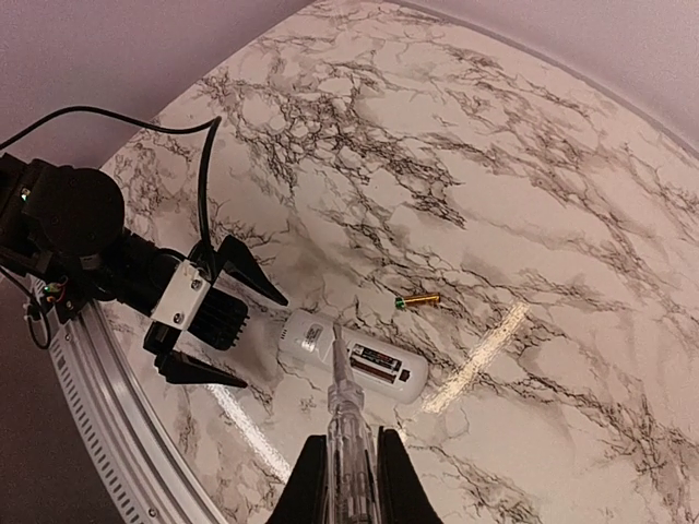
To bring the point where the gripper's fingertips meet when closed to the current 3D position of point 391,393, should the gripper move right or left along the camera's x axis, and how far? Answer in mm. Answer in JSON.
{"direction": "right", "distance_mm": 42}

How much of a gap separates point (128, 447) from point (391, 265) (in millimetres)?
365

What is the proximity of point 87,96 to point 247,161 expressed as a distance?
0.369 m

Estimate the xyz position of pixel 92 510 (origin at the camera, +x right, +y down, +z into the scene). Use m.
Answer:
(-0.307, 0.310, 0.321)

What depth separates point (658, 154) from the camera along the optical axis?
0.356m

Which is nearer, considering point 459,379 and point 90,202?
point 90,202

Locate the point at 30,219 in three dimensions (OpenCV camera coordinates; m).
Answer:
(-0.195, -0.025, 0.179)

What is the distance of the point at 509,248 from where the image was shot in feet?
1.170

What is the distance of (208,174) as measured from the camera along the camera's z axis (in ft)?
1.620

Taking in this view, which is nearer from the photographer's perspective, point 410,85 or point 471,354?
point 471,354

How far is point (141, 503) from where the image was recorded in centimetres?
31.8

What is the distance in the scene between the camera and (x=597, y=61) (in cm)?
40.9

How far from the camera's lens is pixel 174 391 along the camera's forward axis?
37.0 cm

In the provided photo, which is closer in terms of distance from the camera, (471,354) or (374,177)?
(471,354)

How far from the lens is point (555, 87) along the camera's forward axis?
1.417ft

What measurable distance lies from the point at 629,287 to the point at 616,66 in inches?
13.02

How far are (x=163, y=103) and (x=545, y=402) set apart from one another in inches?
30.76

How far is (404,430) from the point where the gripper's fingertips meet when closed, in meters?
0.243

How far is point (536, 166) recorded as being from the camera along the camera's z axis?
38.8 centimetres

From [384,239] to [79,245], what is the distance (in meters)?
0.288

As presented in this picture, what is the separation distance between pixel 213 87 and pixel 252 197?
0.284 meters

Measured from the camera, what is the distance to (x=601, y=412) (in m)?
0.269

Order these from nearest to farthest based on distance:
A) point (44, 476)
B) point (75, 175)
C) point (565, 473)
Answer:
point (75, 175), point (565, 473), point (44, 476)

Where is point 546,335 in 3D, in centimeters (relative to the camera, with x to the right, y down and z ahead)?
(19.3, 7.2, 31.3)

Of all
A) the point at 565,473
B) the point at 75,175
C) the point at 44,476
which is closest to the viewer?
the point at 75,175

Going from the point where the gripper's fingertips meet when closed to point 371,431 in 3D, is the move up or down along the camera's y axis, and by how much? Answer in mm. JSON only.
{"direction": "down", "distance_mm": 104}

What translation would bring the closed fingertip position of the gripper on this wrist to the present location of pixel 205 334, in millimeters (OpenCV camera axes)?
(-87, -4, 130)
